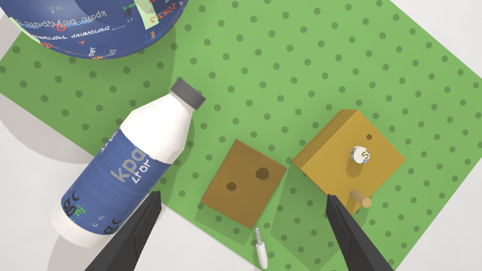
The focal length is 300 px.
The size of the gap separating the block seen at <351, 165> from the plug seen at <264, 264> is 0.073 m.
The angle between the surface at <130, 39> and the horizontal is 41 degrees.
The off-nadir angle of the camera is 6 degrees.
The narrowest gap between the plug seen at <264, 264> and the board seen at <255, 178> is 0.004 m.
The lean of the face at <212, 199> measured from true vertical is 90 degrees.
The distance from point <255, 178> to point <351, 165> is 0.092 m.
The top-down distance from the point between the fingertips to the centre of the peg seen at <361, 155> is 0.109 m.
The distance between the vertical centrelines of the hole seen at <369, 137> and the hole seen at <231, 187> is 0.134 m.
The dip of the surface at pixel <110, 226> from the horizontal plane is 50 degrees.
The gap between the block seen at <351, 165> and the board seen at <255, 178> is 0.008 m.
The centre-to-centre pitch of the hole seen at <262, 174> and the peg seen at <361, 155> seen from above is 0.087 m.
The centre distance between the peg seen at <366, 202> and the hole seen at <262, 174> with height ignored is 0.082 m.
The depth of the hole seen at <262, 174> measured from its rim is 0.007 m.
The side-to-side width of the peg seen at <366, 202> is 0.008 m.
